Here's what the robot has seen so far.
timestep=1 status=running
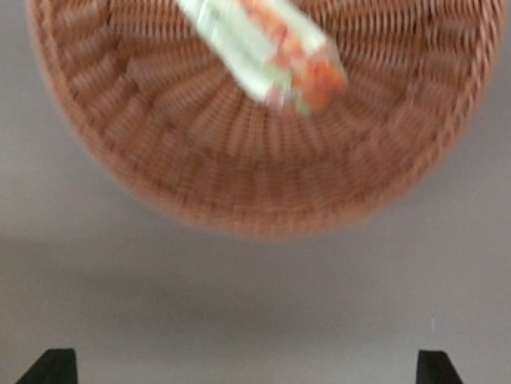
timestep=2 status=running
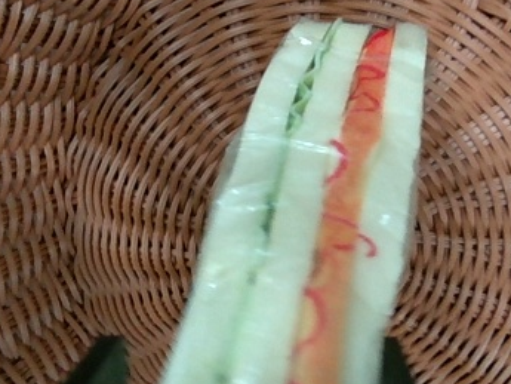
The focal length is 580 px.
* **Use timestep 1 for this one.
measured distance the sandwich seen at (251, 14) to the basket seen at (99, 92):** 146mm
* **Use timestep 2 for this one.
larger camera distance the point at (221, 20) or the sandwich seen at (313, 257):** The point at (221, 20)
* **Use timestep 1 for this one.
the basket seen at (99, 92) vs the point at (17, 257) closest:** The basket seen at (99, 92)
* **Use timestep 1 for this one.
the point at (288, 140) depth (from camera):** 427mm
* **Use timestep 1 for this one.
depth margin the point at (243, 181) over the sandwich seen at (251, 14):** 126mm
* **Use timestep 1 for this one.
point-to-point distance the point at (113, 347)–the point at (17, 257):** 120mm
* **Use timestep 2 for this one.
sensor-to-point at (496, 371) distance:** 222mm
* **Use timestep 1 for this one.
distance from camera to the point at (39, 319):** 539mm
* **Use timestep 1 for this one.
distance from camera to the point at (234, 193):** 422mm
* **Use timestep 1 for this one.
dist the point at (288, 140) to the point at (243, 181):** 45mm
